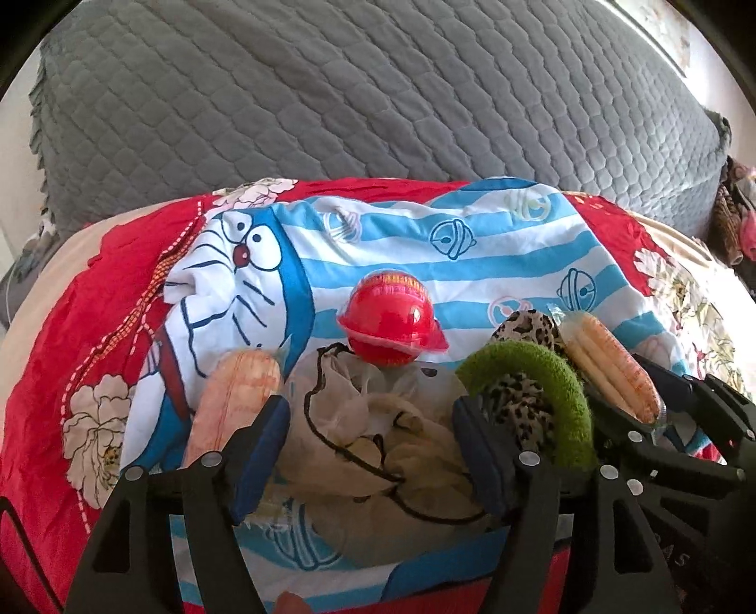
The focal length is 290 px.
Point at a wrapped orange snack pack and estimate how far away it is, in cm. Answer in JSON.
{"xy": [236, 402], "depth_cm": 11.4}
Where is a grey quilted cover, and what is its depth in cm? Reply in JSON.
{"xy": [330, 95], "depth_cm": 30.8}
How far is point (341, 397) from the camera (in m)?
0.113
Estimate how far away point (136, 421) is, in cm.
9.2
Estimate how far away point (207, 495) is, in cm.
5.6
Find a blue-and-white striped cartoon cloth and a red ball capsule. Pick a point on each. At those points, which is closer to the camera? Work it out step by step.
Blue-and-white striped cartoon cloth: at (378, 235), depth ≈ 20.9 cm
Red ball capsule: at (389, 325), depth ≈ 13.0 cm
Comparison: 13.0 < 20.9
Answer: red ball capsule
